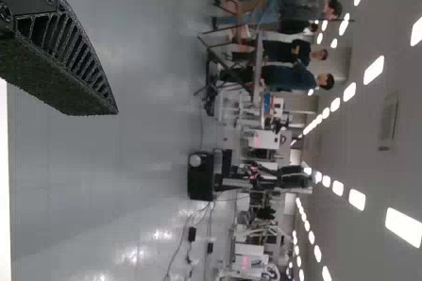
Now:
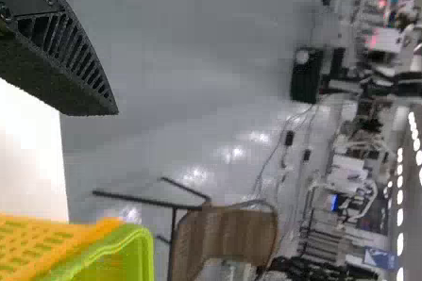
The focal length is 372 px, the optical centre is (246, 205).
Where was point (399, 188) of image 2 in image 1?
[299, 267]
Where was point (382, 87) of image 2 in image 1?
[269, 181]
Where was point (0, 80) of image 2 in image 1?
out of view
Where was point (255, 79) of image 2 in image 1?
[155, 184]
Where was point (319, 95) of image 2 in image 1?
[215, 193]
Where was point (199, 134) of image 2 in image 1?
[105, 241]
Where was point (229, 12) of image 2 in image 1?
[127, 129]
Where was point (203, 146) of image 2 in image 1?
[109, 252]
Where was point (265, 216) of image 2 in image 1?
out of view
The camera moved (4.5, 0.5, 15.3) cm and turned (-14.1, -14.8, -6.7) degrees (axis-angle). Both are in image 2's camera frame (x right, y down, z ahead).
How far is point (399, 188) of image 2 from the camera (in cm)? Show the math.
In image 1: (299, 267)
Lens distortion: small
With the camera's turn undone = (299, 267) rotated by (14.1, 14.8, 6.7) degrees = (399, 188)
Disparity in x = 399 − 399 = 0 px, too small to triangulate
Depth ≈ 887.5 cm
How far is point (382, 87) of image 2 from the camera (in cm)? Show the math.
In image 1: (269, 181)
Lens distortion: small
With the camera's turn undone = (269, 181) rotated by (14.1, 14.8, 6.7) degrees = (382, 91)
Disparity in y = 91 − 87 = 4 px, too small to triangulate
Depth ≈ 398.4 cm
